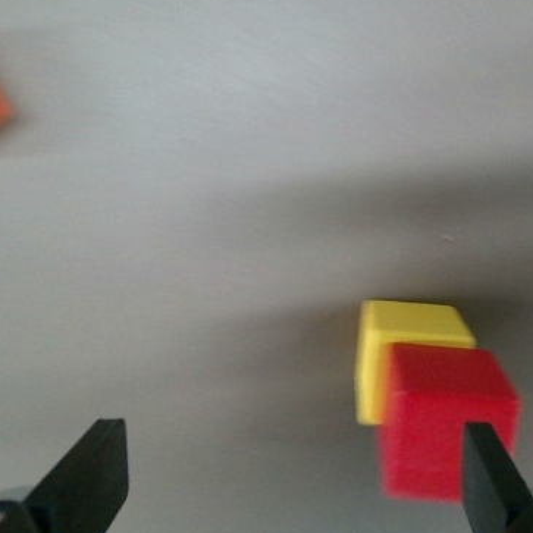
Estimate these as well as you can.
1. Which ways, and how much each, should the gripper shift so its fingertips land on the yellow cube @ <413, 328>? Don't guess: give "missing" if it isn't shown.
1.9 in right, 0.2 in up and 3.8 in forward, gripper frame.
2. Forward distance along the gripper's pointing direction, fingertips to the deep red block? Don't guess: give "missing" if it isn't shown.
1.5 in along the approach axis.
